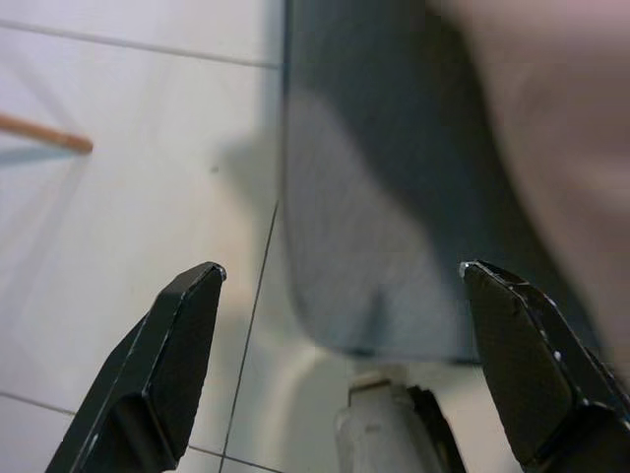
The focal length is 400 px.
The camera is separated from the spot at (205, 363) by 3.8 inches.
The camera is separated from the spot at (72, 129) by 27.4 inches.
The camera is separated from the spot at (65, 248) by 26.1 inches.
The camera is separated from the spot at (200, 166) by 26.2 inches.
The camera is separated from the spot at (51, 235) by 26.4 inches.
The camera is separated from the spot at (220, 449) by 23.4 inches.
